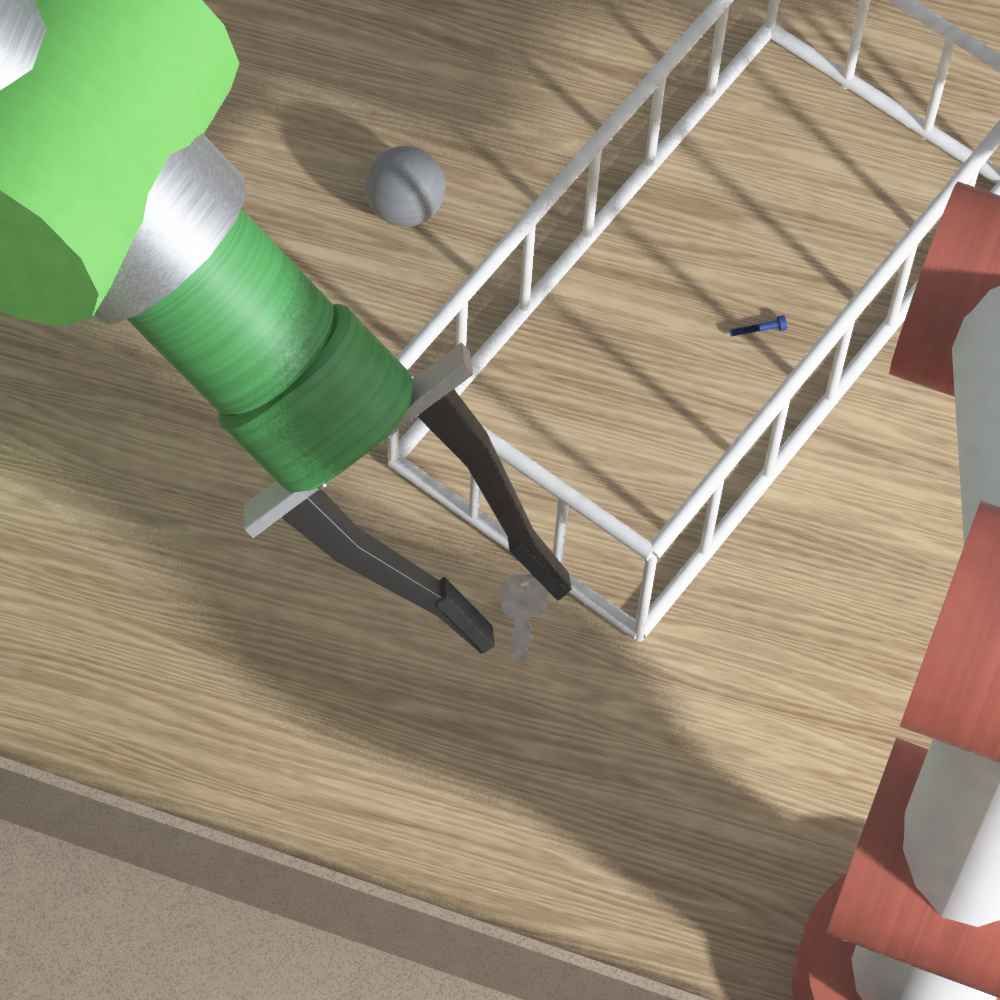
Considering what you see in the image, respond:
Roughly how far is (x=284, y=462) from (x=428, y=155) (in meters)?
0.353

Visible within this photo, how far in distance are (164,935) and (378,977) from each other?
98mm

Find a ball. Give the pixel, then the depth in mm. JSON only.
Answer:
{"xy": [405, 186], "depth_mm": 1692}

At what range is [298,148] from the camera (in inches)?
68.60

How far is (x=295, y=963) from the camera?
1556 millimetres

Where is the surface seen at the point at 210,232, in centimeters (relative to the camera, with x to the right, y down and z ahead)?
(-11.1, -10.3, 133.1)

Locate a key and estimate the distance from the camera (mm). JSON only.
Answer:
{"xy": [522, 608], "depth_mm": 1461}

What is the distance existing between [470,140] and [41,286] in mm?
465

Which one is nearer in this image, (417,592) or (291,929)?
(417,592)

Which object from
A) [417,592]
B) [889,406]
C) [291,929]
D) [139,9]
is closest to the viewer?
[139,9]

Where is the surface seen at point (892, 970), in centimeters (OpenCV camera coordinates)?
(16.5, 19.8, 146.2)

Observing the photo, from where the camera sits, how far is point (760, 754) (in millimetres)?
1609

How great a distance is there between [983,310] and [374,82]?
46.1 cm

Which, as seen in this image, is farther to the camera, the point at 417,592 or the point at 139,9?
the point at 417,592

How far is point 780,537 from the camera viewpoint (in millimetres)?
1657

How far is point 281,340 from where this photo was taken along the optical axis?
53.53 inches

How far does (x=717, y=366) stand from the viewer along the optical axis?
169.6cm

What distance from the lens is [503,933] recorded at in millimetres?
1489

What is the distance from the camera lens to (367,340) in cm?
138.8
